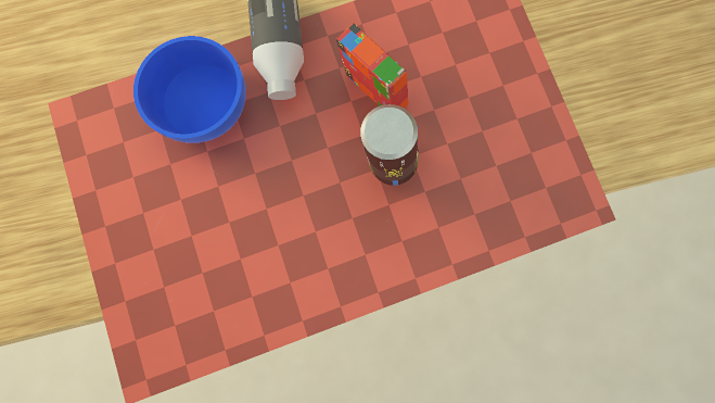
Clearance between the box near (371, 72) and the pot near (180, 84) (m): 0.108
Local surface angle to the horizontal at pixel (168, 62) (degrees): 78
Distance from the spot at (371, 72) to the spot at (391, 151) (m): 0.093
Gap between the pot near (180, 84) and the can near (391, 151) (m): 0.145
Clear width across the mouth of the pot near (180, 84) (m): 0.105
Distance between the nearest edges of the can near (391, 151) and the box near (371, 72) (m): 0.023
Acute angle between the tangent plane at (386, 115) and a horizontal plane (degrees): 0
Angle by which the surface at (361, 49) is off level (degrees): 0
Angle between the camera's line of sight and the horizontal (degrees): 79
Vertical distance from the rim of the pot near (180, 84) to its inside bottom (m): 0.048
